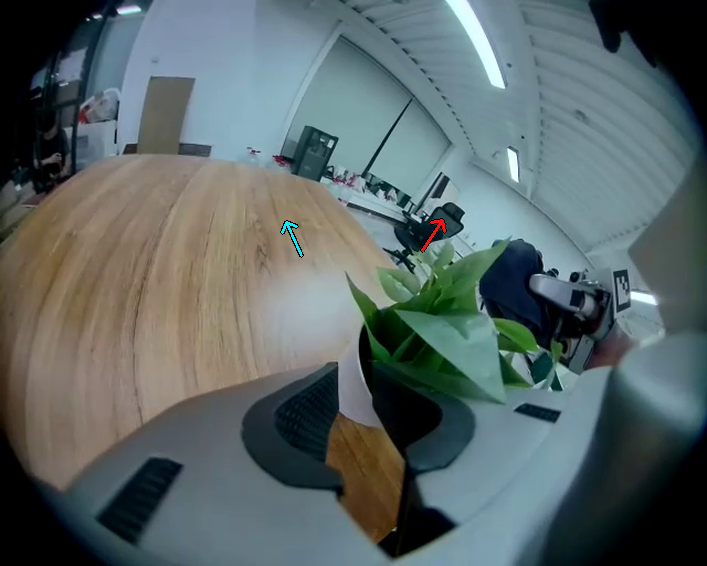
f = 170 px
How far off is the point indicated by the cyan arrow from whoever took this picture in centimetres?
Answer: roughly 38.3 cm
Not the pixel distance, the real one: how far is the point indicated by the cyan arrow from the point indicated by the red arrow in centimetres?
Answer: roughly 244.9 cm
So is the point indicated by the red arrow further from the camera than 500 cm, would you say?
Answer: no
